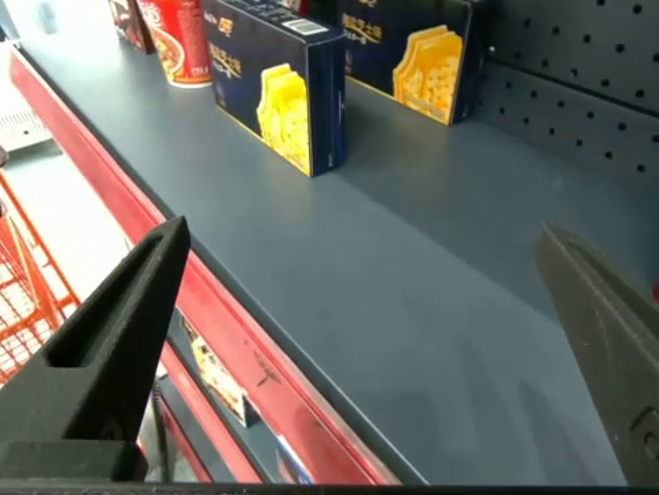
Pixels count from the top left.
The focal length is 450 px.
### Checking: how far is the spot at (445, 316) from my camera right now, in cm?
~27.3 cm

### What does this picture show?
It shows a gripper's view of a grey store shelf holding a few packaged food items.

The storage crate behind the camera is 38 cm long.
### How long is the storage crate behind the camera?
The storage crate is 38 cm long.

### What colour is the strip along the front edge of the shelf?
Red.

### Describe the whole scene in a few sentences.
A dark gripper with two open fingers is held over a grey store shelf with a red front edge. Dark blue boxes showing yellow crackers and a red cup-shaped container stand towards the back of the view. An orange-red wire basket or cart is partly visible at the left, and a perforated panel backs the shelf.

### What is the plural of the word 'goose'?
The plural of 'goose' is 'geese'.

